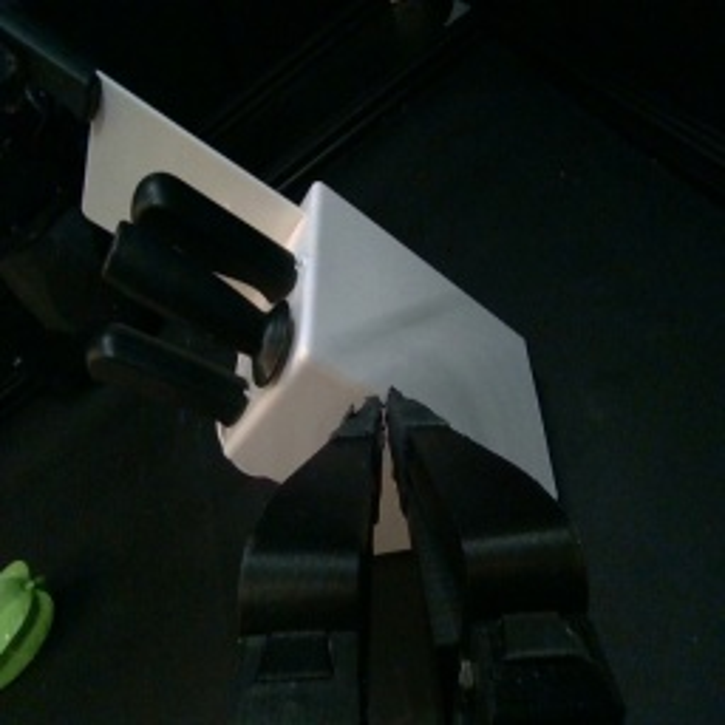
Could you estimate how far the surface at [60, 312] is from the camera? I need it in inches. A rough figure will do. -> About 16 in.
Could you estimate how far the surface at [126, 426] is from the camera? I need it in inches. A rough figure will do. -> About 15 in.
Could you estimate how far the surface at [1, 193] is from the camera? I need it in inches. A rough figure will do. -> About 15 in.
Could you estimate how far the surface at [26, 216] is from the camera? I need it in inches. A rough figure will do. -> About 15 in.
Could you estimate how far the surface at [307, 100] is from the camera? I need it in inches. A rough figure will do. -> About 20 in.
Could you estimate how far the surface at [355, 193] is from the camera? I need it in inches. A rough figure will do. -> About 16 in.
